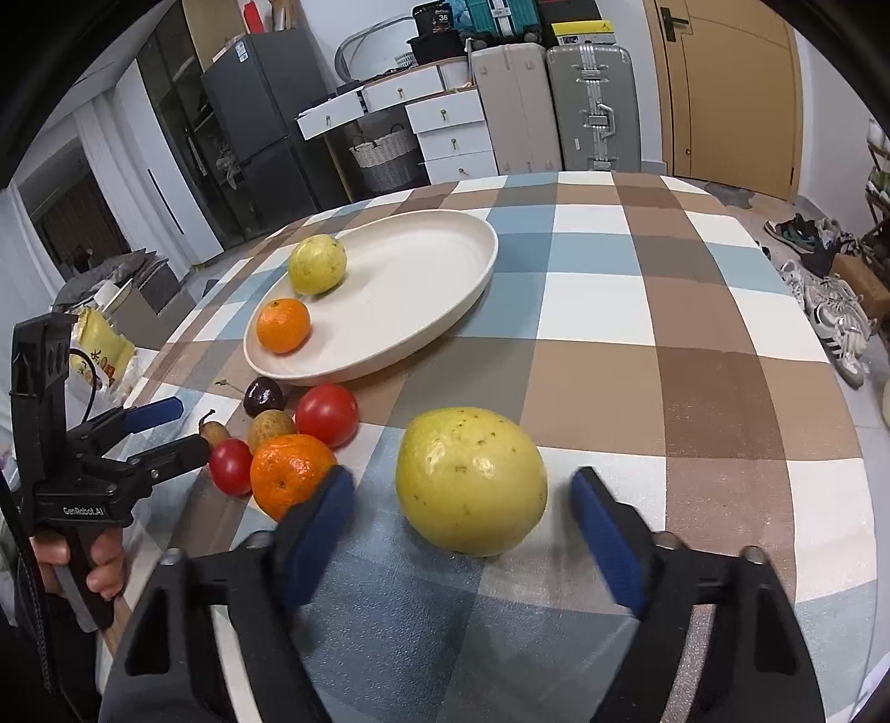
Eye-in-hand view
the large yellow-green fruit at <471, 475> / the orange at <288, 465> distance (centimetres) ... 9.7
farther from viewpoint the orange at <288, 465> vs the large yellow-green fruit at <471, 475> ... orange
the cream oval plate at <418, 270> range from camera (centimetres) ... 31.1
